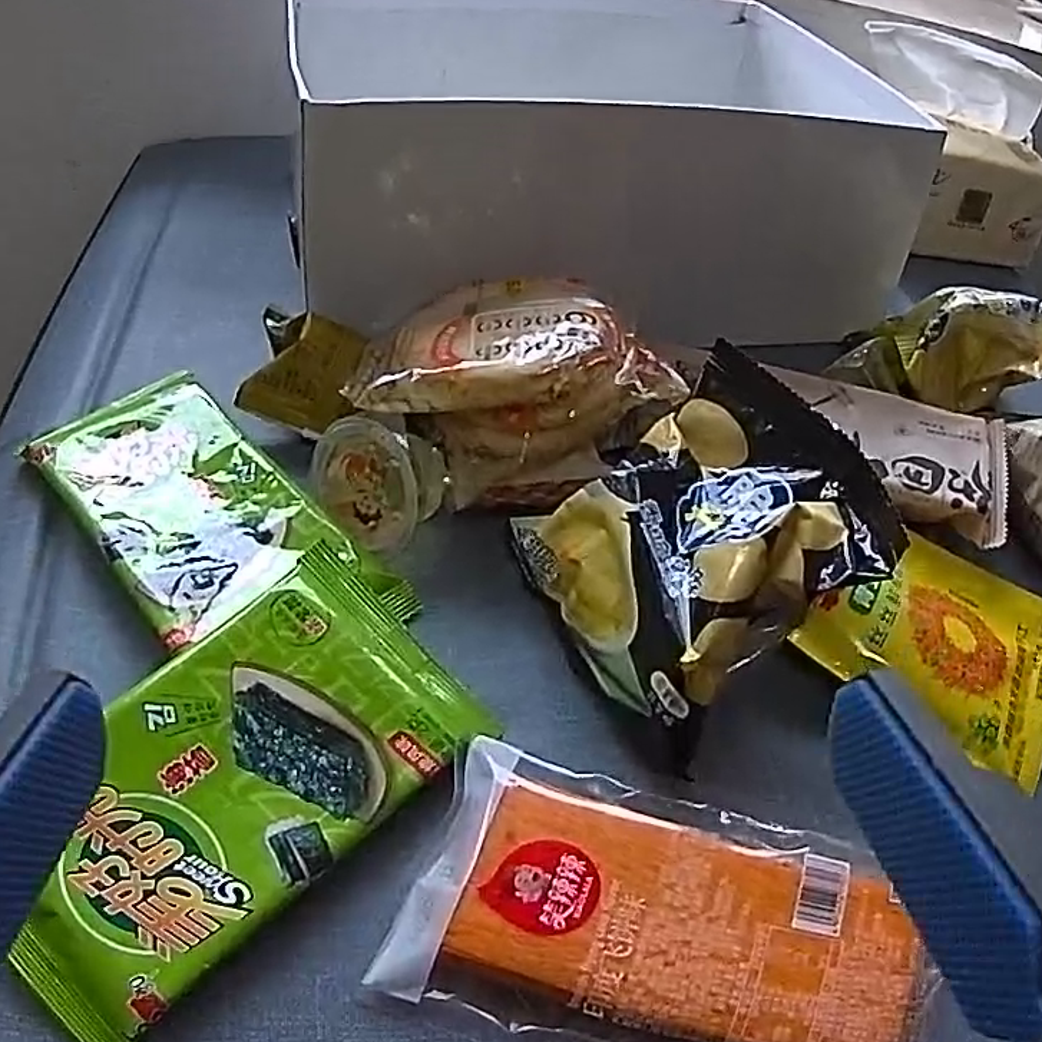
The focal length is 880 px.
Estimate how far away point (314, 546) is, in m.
0.267
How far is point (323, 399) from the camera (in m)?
0.320
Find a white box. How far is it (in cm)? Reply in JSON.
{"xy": [692, 156], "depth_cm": 33.3}
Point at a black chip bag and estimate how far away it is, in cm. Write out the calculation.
Pixel: (685, 565)
Edges: (579, 665), (839, 433)
Apparent size = √((839 - 579)² + (665 - 433)²) = 348 px
True size ≈ 10.7 cm
Distance from the camera = focal length · true size / apparent size = 880 · 10.7 / 348 = 27.1 cm
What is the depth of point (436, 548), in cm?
30.0
